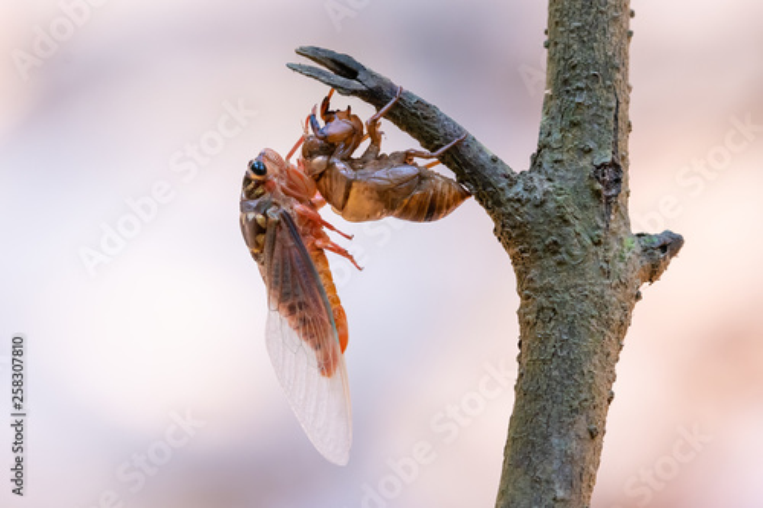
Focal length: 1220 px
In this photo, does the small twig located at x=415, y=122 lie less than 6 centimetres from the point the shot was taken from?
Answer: Nope
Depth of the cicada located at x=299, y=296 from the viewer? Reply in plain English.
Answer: The cicada located at x=299, y=296 sits about 14.5 centimetres away.
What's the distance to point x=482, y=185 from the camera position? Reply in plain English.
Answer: 13.5 centimetres, roughly.
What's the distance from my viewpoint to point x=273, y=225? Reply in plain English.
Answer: Point x=273, y=225 sits about 14.5 centimetres away.
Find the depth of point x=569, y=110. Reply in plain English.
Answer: That's 13.6 centimetres.
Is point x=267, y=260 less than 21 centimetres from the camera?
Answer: Yep
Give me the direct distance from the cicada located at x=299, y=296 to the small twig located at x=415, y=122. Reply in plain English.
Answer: I'd say 2.6 centimetres.
